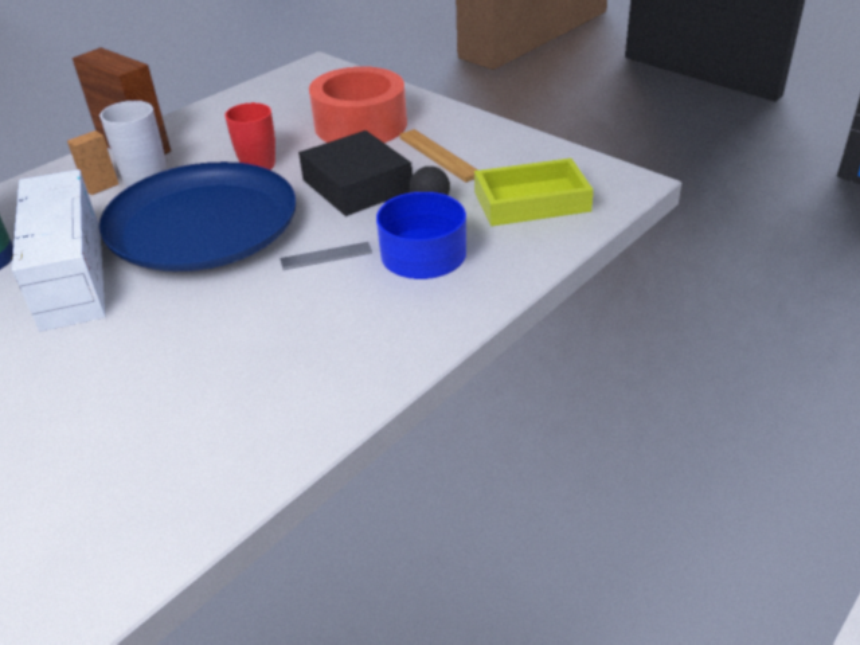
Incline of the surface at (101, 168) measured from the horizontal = 90 degrees
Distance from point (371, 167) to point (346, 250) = 0.104 m
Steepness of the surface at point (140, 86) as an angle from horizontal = 90 degrees
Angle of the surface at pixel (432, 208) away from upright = 1 degree
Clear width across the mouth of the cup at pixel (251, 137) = 0.043 m
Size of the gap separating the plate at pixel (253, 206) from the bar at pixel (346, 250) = 0.015 m
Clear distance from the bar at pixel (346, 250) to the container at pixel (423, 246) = 0.008 m
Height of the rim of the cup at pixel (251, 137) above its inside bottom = 0.054 m
